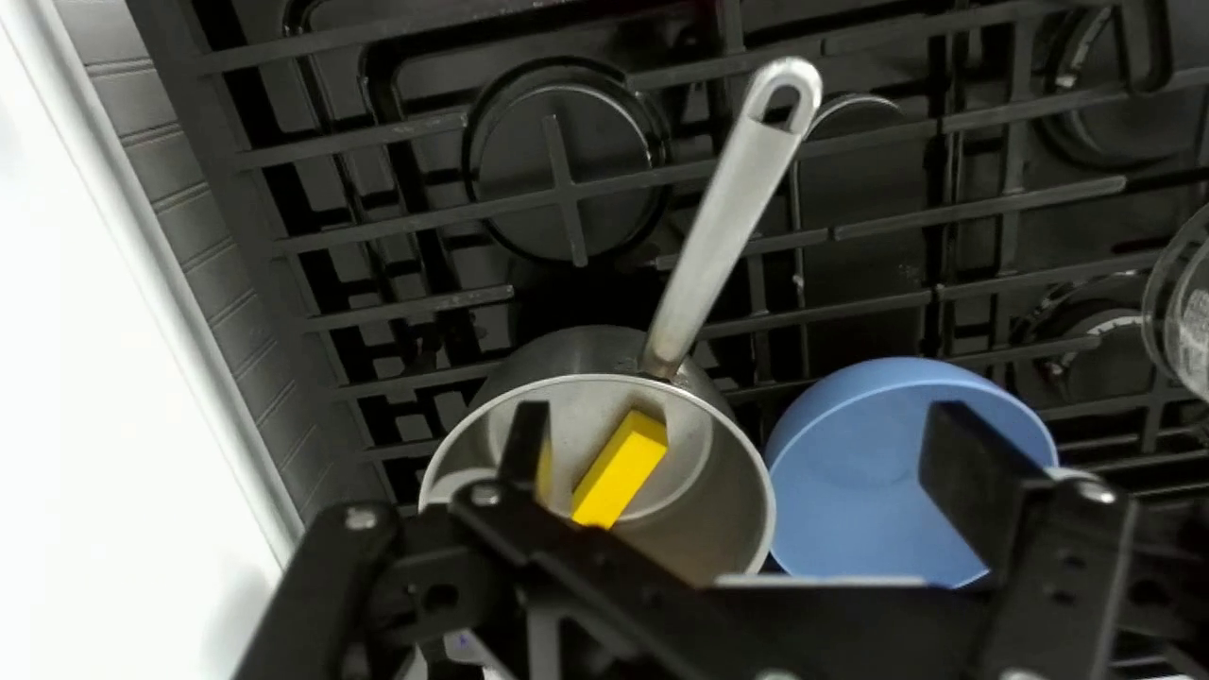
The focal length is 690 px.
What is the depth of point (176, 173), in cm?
48.9
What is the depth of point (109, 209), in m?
0.419
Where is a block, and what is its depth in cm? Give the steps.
Location: (622, 467)
Opposite edges: (597, 457), (640, 487)
Span in pixels = √((640 - 597)² + (487 - 457)²) = 52 px
Actual span ≈ 3.4 cm
Depth = focal length · actual span / span in pixels = 690 · 3.4 / 52 = 45.1 cm
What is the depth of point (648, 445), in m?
0.429
